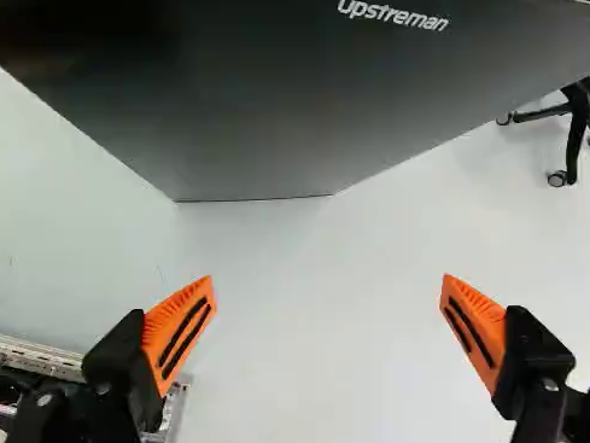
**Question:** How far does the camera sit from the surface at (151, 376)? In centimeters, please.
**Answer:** I'd say 12.6 cm.

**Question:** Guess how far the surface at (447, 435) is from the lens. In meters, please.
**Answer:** Its depth is about 0.960 m.

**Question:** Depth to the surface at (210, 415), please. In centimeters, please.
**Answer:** Looks like 80.8 cm.

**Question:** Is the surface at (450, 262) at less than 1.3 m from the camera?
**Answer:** yes

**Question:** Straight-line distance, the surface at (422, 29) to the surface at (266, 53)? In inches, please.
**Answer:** approx 4.0 in

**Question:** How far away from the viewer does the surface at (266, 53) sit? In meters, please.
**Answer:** Somewhere near 0.196 m.

